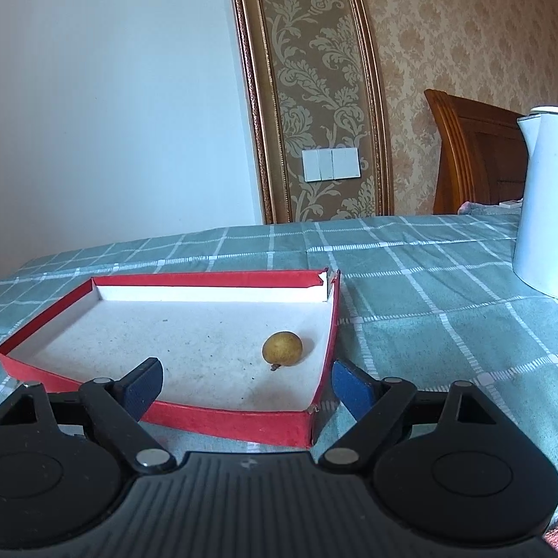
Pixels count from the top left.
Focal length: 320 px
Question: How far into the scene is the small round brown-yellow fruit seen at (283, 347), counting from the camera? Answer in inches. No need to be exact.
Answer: Approximately 9 in.

